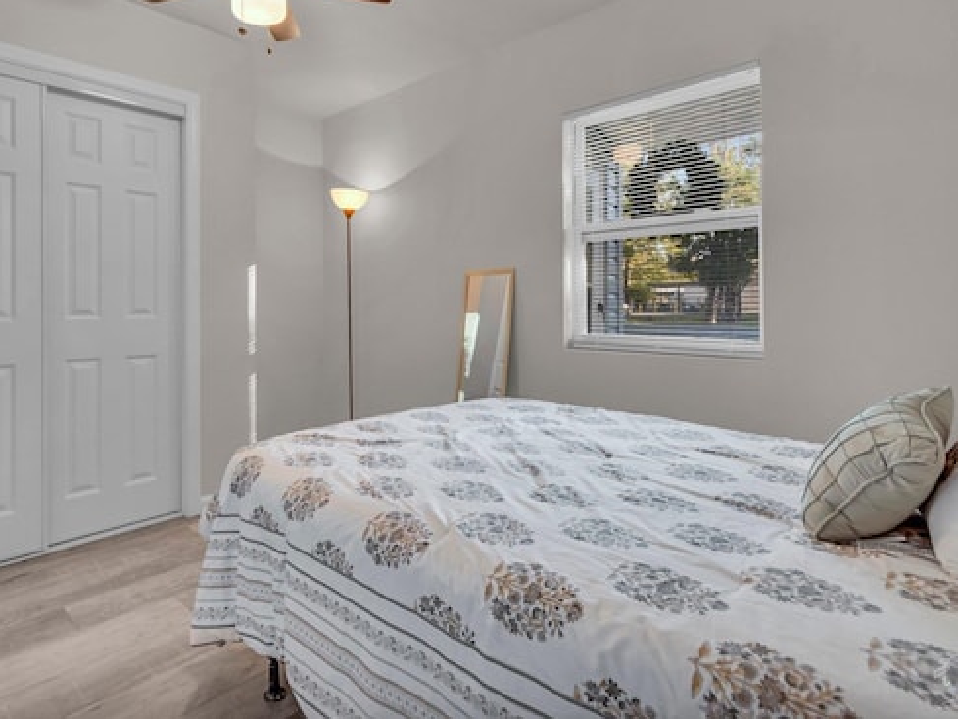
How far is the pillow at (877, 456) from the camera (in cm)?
106.8
